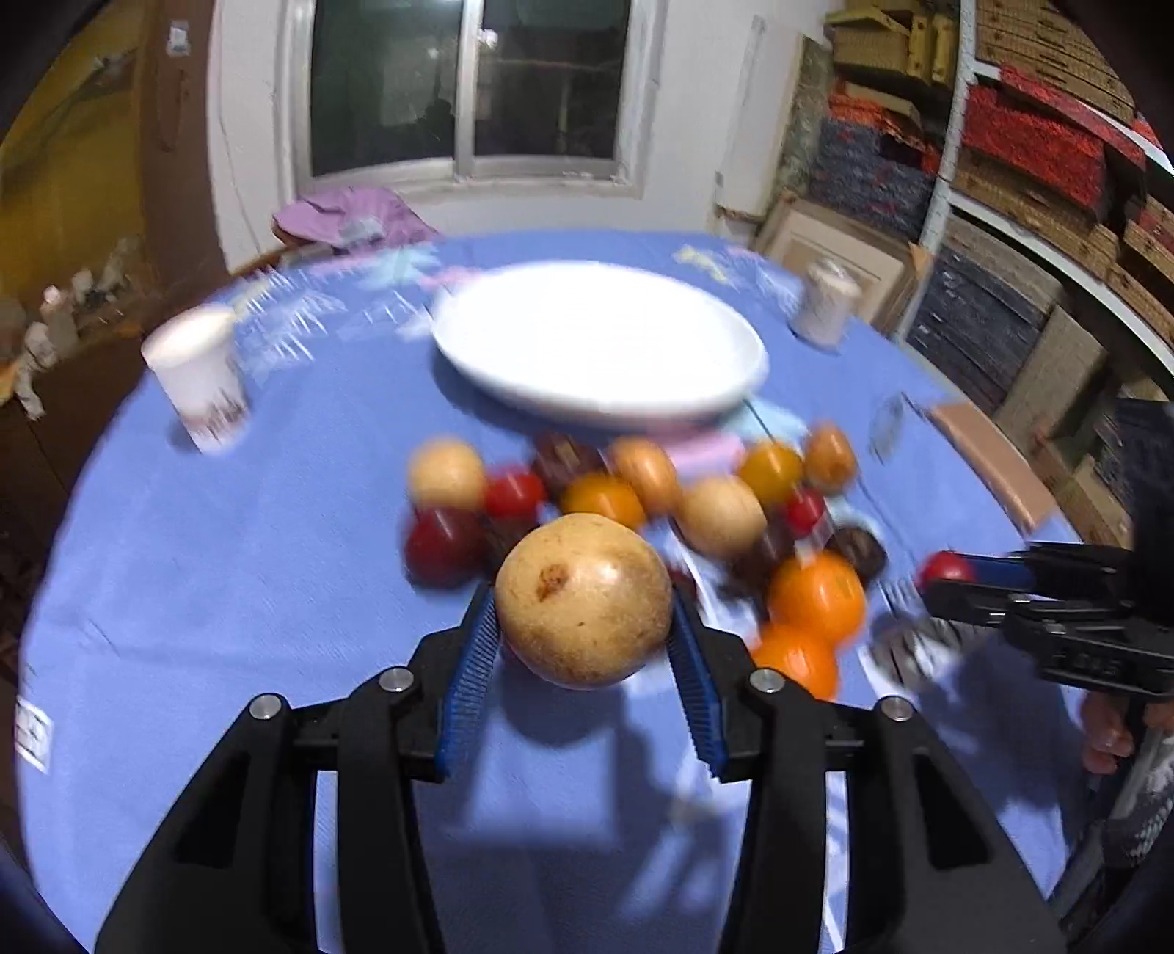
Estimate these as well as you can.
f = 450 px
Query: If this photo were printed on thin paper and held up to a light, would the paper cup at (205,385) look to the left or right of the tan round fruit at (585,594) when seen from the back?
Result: right
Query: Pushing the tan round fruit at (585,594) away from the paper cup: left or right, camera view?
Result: right
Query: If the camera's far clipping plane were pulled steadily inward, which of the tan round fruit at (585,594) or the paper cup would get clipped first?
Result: the paper cup
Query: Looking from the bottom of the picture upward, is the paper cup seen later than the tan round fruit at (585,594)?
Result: yes
